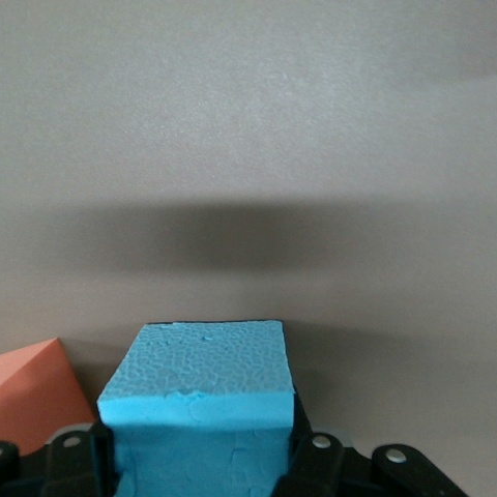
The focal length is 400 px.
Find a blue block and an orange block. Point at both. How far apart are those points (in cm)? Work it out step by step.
Blue block: pixel (195, 406), depth ≈ 11.6 cm
Orange block: pixel (18, 396), depth ≈ 14.5 cm
Difference in the image plane ≈ 6.8 cm
Depth difference = 14.5 - 11.6 = 2.9 cm
Total distance = √(difference in the image plane² + depth difference²) = √(6.8² + 2.9²) = 7.4 cm
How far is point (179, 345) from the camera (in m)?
0.151
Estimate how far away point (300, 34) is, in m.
0.148
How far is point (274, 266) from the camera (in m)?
0.168
